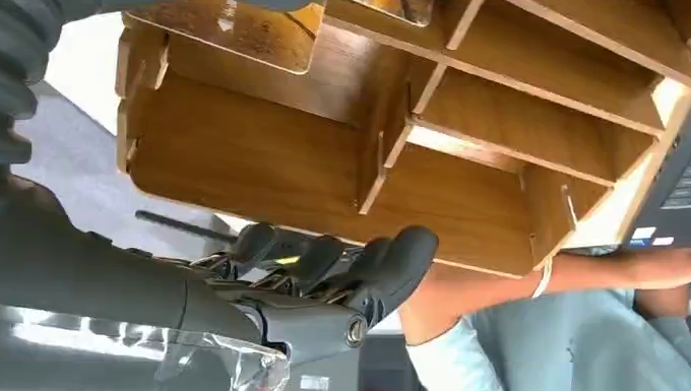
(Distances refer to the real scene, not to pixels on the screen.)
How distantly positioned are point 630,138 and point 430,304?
33.7cm

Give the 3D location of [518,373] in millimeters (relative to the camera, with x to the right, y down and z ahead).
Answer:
(239, 247, 624)

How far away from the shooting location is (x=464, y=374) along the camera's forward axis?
0.539m

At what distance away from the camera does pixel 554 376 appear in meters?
0.622

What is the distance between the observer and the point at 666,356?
2.165ft

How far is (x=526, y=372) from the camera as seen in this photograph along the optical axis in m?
0.622

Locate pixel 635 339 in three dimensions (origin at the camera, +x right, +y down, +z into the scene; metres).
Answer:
(0.423, 0.211, 0.662)

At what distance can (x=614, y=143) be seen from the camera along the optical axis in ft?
0.652

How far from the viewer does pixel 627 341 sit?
2.156ft

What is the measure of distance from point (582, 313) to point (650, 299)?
0.138 meters

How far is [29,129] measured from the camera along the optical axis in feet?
4.783

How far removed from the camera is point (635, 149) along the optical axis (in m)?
0.188

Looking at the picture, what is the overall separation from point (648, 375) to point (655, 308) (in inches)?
5.20

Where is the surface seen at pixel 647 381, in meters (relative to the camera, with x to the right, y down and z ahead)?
(0.413, 0.255, 0.622)

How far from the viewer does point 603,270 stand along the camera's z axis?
503 millimetres
